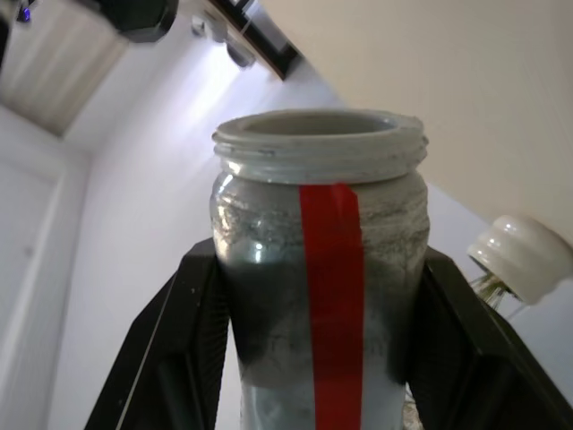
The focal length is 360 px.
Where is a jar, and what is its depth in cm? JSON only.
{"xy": [320, 224], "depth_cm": 6.0}
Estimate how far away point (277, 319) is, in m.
0.067
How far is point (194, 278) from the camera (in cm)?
7.1
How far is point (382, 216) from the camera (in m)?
0.060
